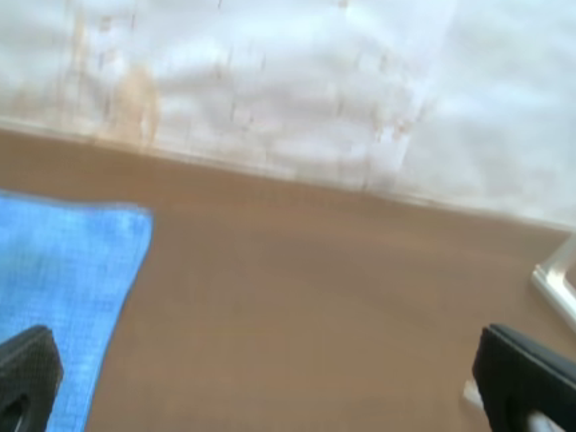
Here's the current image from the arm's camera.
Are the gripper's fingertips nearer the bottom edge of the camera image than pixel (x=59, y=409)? No.
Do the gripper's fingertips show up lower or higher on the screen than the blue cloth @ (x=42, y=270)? Lower.
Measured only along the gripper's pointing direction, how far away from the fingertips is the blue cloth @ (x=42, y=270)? 21.2 centimetres.
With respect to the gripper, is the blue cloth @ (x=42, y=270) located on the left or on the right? Left.
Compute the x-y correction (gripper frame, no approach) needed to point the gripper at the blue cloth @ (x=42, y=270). 19.5 centimetres to the left and 14.6 centimetres down.
